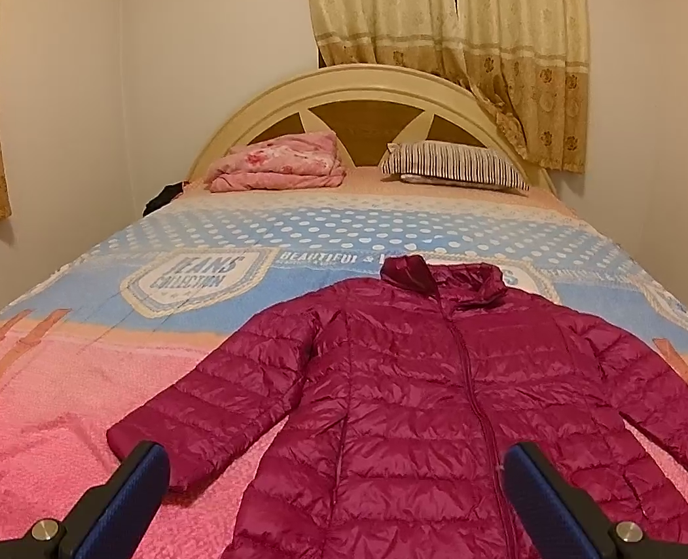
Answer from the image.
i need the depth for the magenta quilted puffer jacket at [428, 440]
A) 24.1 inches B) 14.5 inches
B)

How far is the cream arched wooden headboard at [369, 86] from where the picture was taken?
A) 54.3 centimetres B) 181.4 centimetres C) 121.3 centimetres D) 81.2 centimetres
B)

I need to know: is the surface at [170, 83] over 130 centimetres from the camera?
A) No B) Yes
B)

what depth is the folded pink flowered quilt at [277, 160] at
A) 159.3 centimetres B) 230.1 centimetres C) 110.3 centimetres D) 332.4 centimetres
A)

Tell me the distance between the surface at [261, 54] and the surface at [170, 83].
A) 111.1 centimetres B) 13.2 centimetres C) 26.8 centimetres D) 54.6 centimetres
D)

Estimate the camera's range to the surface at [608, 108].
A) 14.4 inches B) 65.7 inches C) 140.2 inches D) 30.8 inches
B)

